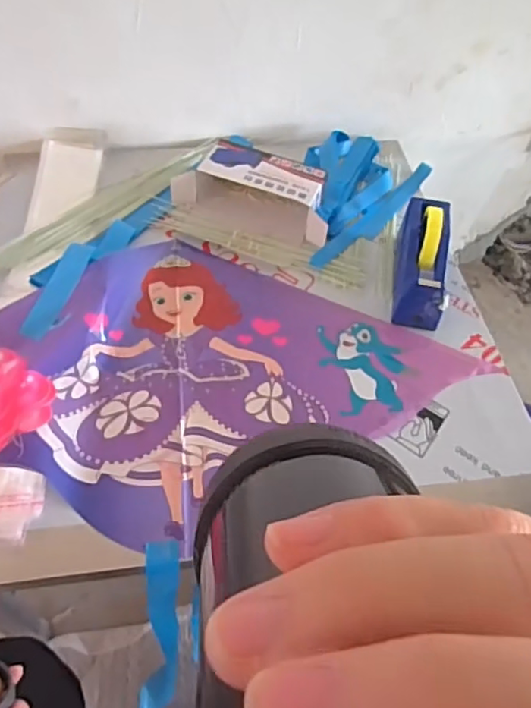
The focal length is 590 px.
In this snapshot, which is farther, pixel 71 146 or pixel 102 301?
pixel 71 146

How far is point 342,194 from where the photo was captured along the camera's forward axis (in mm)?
1062

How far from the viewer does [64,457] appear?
0.741 m

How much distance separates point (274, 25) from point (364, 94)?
22.9cm

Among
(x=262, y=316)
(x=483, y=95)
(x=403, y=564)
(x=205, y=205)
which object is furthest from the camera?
(x=483, y=95)

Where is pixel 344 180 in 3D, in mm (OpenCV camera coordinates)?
(146, -321, 1080)

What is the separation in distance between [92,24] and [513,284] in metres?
1.185

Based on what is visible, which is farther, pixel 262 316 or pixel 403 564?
pixel 262 316

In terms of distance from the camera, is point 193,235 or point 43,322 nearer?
point 43,322

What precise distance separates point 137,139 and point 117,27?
0.208 meters

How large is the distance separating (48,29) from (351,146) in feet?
1.897

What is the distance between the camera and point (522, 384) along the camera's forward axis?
1391 mm

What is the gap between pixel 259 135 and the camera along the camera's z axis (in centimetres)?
115.8

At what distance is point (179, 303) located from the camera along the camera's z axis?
911 millimetres

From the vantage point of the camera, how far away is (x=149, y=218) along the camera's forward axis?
39.25 inches

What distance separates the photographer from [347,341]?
0.892 meters

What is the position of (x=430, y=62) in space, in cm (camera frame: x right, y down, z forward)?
(31.0, -55.0, 108.9)

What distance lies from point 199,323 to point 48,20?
0.565 m

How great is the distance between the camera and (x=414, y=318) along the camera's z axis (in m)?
0.895

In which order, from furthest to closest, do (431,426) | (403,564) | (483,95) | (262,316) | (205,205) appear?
1. (483,95)
2. (205,205)
3. (262,316)
4. (431,426)
5. (403,564)

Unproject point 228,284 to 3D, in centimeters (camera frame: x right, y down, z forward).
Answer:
(-5.9, -11.2, 94.0)

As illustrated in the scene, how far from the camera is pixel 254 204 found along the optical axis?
1.067m

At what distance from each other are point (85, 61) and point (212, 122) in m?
0.254
